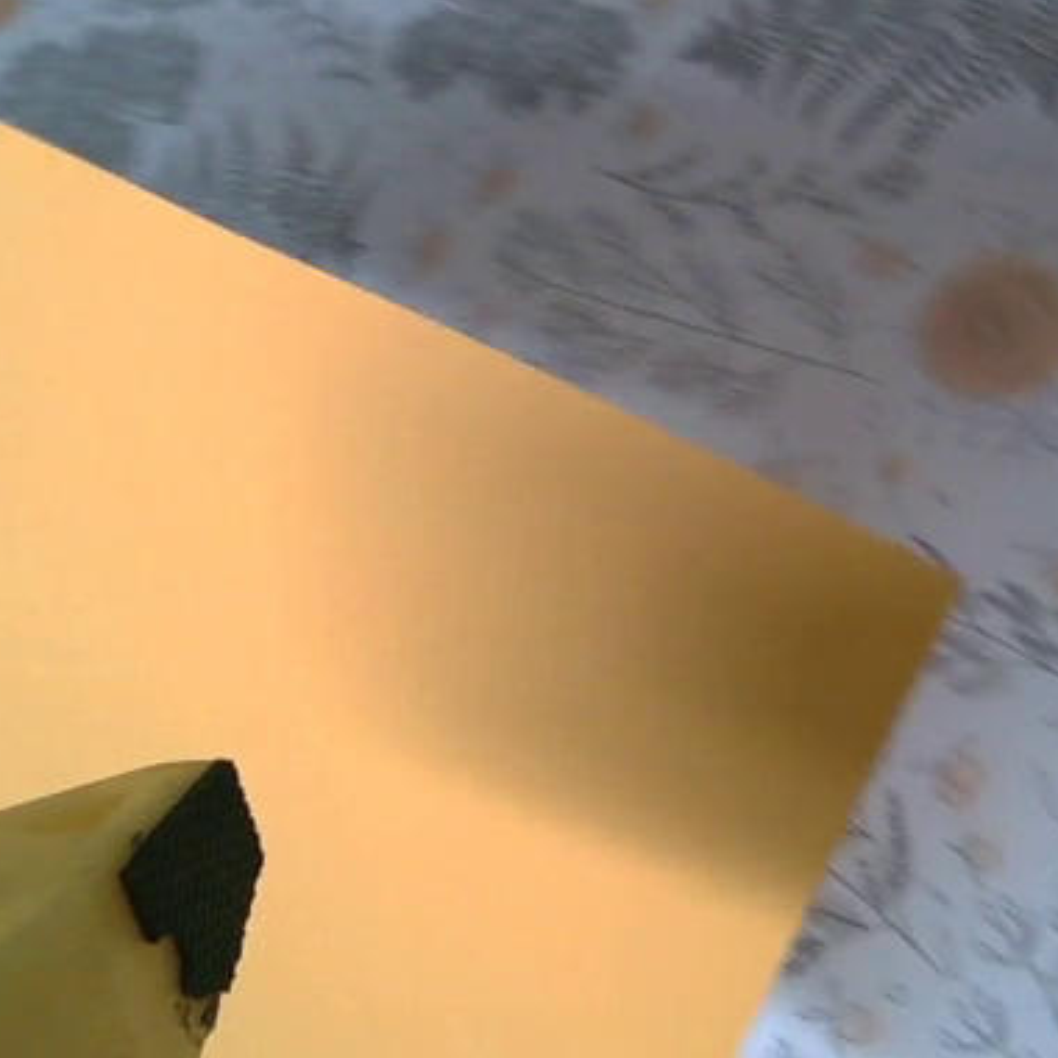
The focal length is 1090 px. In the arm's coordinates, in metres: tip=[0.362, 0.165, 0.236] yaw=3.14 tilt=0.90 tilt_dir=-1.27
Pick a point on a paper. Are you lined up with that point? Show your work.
Paper: at (547, 686)
Going straight down, the gripper lands at: (829, 821)
Offset right in the image ~ -0.033 m
Offset up in the image ~ 0.017 m
Image right, in the arm's axes = (cos(yaw), sin(yaw)) = (cos(3.14), sin(3.14)) = (-1.000, 0.002)
Image up, in the arm's axes = (-sin(yaw), cos(yaw)) = (-0.002, -1.000)
Move = offset right * image right + offset up * image up = -0.033 * (-1.000, 0.002) + 0.017 * (-0.002, -1.000) = (0.033, -0.017) m
New position = tip + move = (0.362, 0.165) + (0.033, -0.017) = (0.395, 0.148) m
Length of the move = sqrt(0.033**2 + (-0.017)**2) = 0.037 m
Lined up (within 0.02 m)? 0.037 >= 0.02, so no
